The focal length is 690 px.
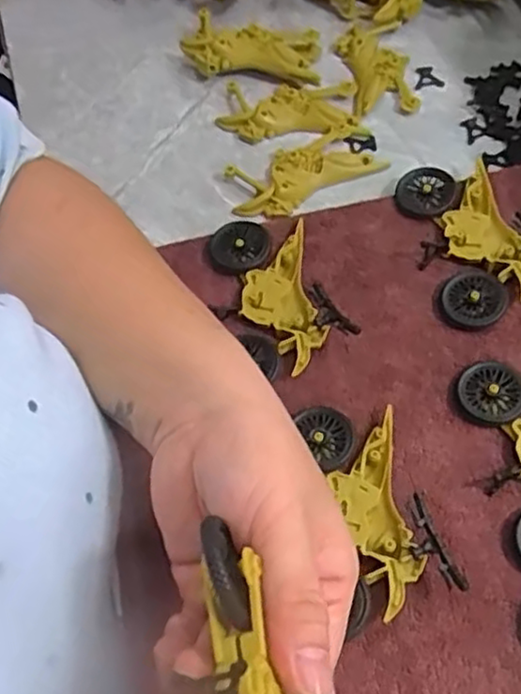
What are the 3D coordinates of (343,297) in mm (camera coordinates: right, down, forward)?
(50, -30, 417)

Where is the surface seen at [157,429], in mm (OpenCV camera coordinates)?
(-42, 34, 279)

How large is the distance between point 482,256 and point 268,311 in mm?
135

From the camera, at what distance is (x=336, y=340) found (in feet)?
1.321

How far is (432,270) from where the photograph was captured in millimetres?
427

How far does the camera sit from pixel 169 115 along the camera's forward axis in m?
0.514

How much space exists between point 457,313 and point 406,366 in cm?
4.7

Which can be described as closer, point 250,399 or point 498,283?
point 250,399

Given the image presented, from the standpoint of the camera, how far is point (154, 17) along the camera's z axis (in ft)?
1.899

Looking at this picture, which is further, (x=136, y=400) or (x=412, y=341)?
(x=412, y=341)

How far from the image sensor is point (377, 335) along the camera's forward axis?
1.330 feet

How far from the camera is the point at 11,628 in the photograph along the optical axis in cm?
23.6

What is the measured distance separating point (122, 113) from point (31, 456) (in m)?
0.336

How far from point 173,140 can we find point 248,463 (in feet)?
1.072

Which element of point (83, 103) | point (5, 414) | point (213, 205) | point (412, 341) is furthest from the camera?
point (83, 103)

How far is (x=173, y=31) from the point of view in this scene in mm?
563

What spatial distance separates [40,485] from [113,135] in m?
0.329

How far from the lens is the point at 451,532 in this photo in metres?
0.345

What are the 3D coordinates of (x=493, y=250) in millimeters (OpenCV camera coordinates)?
(141, -58, 422)

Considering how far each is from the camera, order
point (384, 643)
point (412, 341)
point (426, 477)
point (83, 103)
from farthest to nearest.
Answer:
point (83, 103) > point (412, 341) > point (426, 477) > point (384, 643)

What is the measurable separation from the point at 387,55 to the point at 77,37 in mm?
245

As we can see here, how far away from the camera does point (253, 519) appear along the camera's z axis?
232 millimetres

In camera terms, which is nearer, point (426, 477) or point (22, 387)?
point (22, 387)
